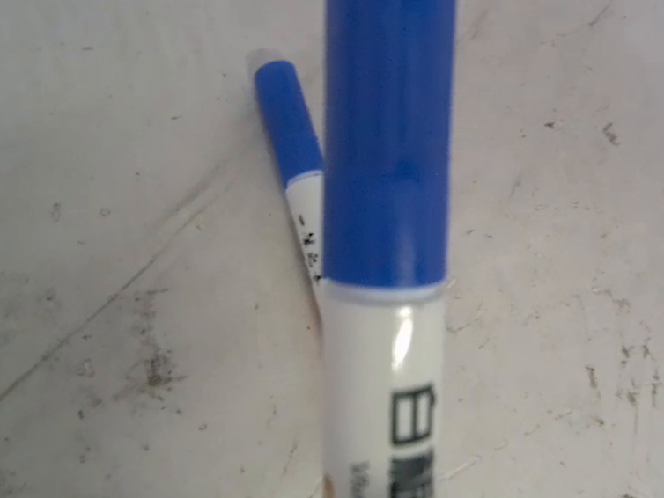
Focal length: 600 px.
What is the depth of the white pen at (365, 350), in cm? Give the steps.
Physical span ≈ 1.3 cm
Edges: (323, 349), (443, 353)
Span in the image = √((443 - 323)² + (353 - 349)²) = 120 px
Distance = focal length × physical span / span in the image = 600 × 1.3 / 120 = 6.5 cm
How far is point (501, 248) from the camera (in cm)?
21.9
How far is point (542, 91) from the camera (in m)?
0.253
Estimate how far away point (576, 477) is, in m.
0.208
